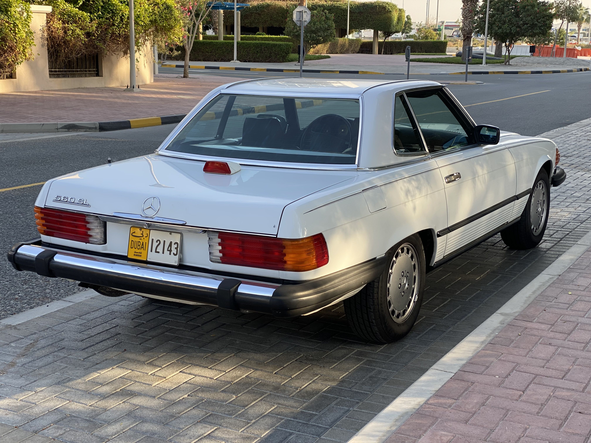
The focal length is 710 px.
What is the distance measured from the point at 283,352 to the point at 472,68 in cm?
4195

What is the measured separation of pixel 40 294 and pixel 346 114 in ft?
8.22

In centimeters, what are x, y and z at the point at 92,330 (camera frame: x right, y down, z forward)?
(-125, 67, 438)

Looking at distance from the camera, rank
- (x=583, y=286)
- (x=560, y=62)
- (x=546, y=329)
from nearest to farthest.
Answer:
(x=546, y=329), (x=583, y=286), (x=560, y=62)

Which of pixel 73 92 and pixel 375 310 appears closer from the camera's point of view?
pixel 375 310

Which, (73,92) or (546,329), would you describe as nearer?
(546,329)

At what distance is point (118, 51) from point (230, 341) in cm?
2180

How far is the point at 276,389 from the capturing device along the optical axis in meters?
3.62

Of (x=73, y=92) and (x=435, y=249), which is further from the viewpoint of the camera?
(x=73, y=92)

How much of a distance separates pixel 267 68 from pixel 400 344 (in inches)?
1458

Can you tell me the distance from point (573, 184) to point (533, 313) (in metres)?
5.09

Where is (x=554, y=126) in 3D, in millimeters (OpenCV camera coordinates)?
(5732, -2107, 15695)

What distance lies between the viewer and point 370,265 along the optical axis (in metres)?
3.72

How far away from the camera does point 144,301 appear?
4.89 meters

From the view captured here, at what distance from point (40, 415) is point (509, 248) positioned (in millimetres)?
4320

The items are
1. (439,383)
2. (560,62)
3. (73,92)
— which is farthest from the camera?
(560,62)

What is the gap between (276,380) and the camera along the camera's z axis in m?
3.72

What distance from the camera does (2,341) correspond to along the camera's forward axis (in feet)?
13.6

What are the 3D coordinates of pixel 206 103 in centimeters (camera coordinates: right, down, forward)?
(-60, -80, 479)

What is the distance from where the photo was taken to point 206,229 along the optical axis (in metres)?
3.50

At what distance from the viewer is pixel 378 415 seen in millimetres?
3242

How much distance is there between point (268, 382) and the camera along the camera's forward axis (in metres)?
3.69

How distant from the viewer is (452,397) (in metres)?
3.38
